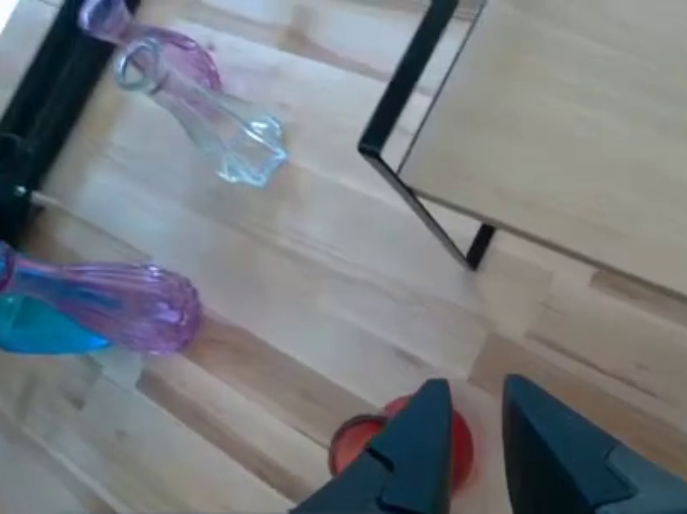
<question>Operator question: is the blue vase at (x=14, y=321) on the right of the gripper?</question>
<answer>nope</answer>
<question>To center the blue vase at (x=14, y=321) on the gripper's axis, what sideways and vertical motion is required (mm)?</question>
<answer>left 301 millimetres, then down 89 millimetres</answer>
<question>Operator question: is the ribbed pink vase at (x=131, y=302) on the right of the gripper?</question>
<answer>nope</answer>
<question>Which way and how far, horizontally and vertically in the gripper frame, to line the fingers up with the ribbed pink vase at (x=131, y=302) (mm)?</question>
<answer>left 227 millimetres, then down 83 millimetres</answer>
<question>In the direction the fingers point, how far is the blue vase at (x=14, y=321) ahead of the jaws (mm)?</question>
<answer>around 260 millimetres</answer>
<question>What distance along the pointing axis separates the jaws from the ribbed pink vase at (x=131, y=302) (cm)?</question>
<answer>around 28.2 centimetres</answer>
